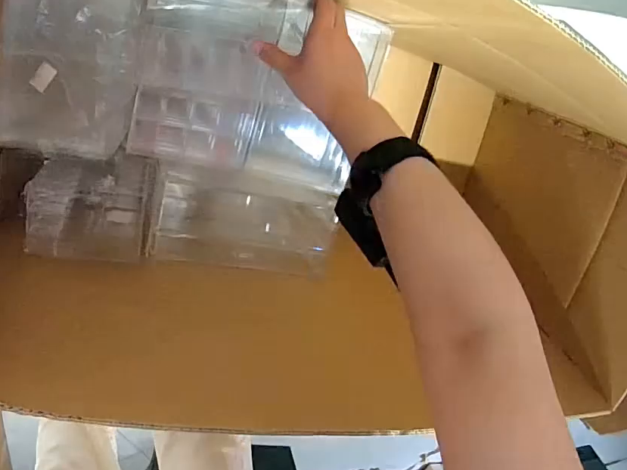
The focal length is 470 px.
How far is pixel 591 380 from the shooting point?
0.576 m

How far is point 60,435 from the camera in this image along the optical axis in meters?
0.577

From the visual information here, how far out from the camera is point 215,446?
1.537ft

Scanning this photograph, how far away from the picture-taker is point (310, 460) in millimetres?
1216

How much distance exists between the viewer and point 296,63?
0.392 m

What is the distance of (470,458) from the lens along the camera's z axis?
192mm

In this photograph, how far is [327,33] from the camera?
1.301ft

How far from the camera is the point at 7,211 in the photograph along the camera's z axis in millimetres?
474

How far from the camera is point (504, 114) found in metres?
0.847
